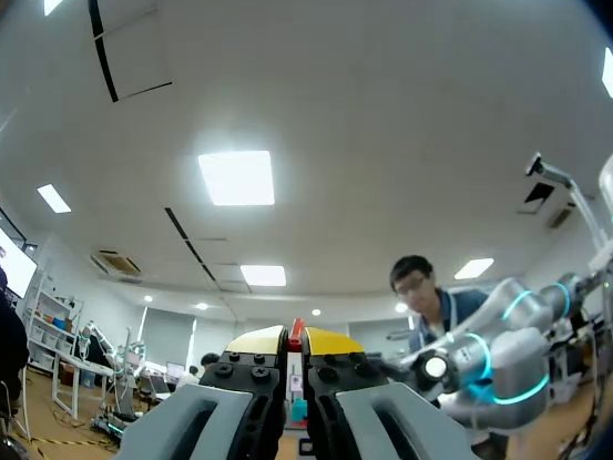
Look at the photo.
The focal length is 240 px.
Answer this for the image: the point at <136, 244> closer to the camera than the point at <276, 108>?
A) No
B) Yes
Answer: A)
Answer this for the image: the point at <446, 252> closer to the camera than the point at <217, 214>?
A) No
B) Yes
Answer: A)
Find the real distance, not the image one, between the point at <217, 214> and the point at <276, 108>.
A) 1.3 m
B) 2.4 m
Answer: A)
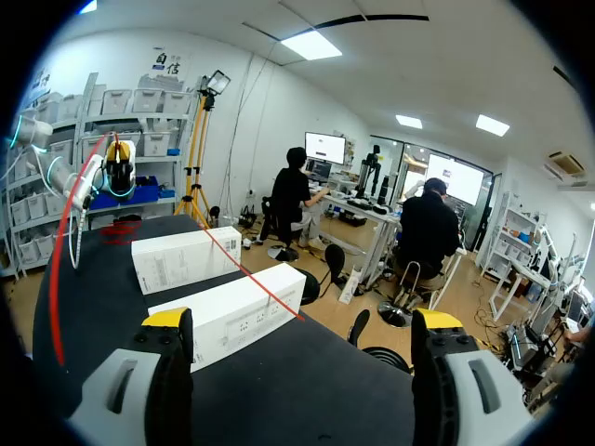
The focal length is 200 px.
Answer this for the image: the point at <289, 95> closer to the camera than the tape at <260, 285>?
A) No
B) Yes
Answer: A)
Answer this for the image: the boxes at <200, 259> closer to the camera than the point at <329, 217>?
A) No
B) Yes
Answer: B)
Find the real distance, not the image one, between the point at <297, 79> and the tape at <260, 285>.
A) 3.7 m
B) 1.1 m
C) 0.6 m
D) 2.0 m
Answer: A)
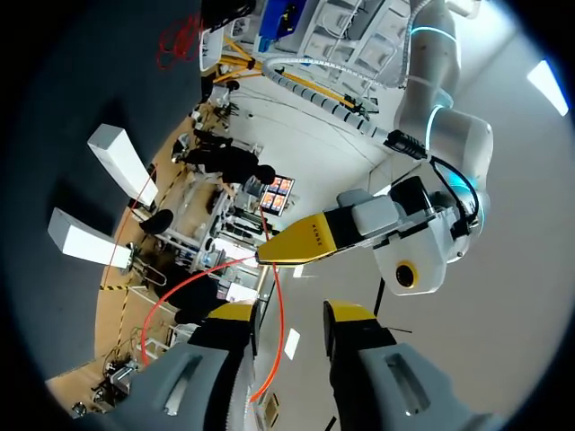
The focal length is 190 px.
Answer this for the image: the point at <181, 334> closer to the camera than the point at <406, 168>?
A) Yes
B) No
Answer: B)
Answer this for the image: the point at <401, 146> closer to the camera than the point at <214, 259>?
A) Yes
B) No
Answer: A)
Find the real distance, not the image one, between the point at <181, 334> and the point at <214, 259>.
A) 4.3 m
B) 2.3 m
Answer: B)
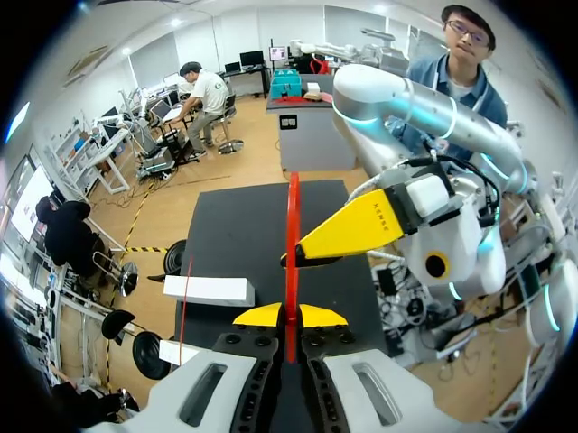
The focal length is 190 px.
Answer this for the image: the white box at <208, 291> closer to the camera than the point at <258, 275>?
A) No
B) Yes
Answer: B)
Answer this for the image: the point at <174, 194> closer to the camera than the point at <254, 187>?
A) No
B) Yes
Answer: A)
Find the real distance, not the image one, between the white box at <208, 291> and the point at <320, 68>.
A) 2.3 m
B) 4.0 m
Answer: B)
